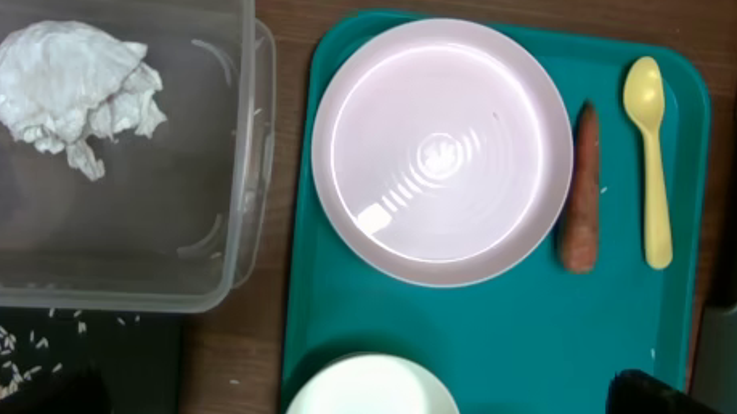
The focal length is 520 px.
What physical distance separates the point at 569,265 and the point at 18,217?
0.384 meters

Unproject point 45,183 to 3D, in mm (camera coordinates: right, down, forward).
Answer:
(-219, -16, 348)

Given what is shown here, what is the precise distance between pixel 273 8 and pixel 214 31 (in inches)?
1.77

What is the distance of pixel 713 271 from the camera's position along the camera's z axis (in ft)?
1.372

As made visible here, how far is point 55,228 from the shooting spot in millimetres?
350

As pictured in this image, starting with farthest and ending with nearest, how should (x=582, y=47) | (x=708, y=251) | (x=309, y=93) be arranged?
(x=708, y=251) → (x=582, y=47) → (x=309, y=93)

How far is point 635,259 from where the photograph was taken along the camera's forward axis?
1.330 ft

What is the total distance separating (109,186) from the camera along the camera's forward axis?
354 millimetres

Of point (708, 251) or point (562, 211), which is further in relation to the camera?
point (708, 251)

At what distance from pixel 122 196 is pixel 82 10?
127mm

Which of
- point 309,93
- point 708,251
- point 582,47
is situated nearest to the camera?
point 309,93

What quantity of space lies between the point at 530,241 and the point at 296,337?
18.3 centimetres

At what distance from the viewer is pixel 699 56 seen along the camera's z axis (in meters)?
0.414

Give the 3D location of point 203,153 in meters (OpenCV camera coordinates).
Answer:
(-0.116, -0.037, 0.362)

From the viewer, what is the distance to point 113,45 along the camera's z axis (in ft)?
1.019

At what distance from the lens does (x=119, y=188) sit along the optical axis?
35.5cm

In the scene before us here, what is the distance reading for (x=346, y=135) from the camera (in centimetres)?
37.1

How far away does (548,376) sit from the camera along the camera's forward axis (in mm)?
398

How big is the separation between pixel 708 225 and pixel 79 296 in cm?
44.7

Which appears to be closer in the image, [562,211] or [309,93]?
[309,93]

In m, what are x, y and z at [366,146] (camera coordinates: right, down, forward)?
(-0.001, -0.043, 0.374)

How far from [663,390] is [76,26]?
1.129 ft
